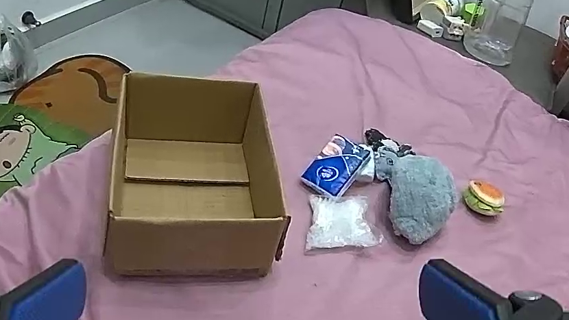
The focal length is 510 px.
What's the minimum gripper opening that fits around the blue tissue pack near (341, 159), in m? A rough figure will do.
Approx. 0.05m.
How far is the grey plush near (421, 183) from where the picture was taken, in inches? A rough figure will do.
Approx. 21in.
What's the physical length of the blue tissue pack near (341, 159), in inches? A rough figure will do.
Approx. 3in.
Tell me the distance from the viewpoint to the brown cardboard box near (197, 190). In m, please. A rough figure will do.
Approx. 0.56m.
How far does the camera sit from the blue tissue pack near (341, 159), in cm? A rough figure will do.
Approx. 59cm.
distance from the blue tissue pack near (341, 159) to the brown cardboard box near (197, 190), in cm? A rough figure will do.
Approx. 17cm.
